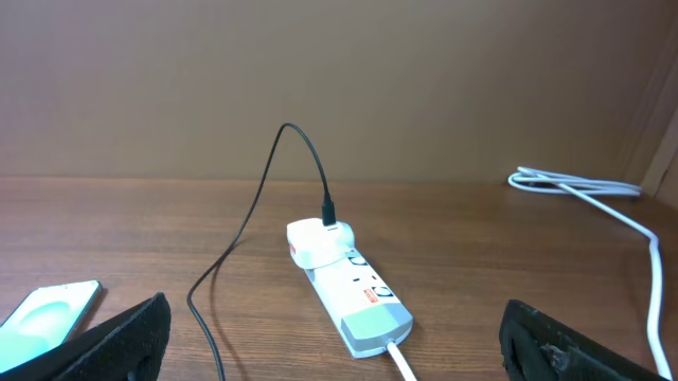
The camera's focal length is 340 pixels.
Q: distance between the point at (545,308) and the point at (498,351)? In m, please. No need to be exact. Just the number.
0.09

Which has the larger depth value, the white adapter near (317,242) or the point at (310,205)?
point at (310,205)

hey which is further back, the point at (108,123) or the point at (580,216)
point at (108,123)

